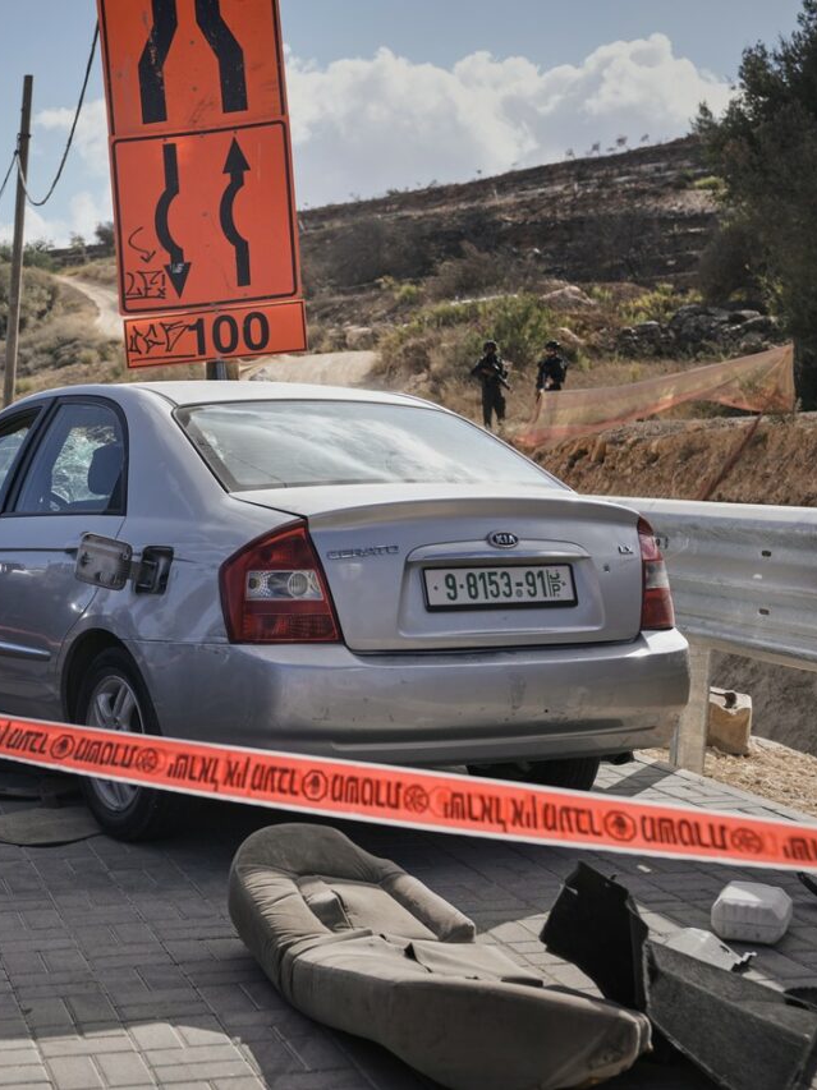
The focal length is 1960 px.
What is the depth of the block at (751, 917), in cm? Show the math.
Edge pixels: (710, 913), (791, 913)
Physical size ≈ 20.0 cm
Apparent size = 791 - 710 = 81 px
Depth = focal length · physical size / apparent size = 1960 · 20.0 / 81 = 484.0 cm
